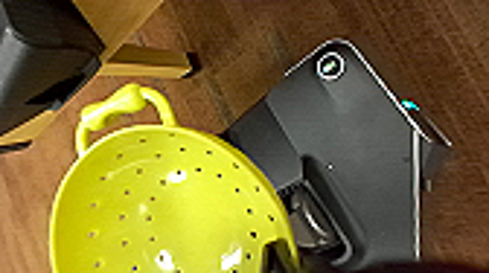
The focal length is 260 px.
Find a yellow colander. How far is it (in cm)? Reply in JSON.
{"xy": [167, 207], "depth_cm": 16.8}
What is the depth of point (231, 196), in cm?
15.6
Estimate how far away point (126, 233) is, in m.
0.163
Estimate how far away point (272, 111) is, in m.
0.646
